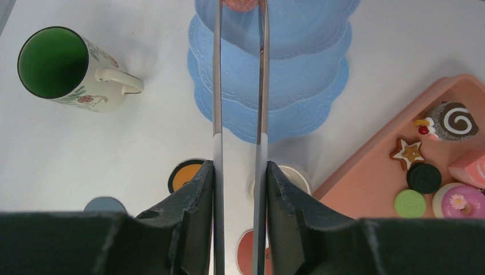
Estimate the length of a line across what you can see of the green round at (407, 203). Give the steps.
Physical size ≈ 4.4 cm
Endpoints: (394, 203), (425, 203)
Size in pixels = 425 - 394 = 31 px
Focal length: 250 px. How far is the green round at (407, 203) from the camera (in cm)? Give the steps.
Distance = focal length × physical size / size in pixels = 250 × 4.4 / 31 = 35.5 cm
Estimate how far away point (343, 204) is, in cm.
38.7
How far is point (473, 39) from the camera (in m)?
0.41
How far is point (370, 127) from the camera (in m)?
0.41
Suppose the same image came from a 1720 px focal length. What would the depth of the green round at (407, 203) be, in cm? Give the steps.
Distance = focal length × physical size / size in pixels = 1720 × 4.4 / 31 = 244.1 cm
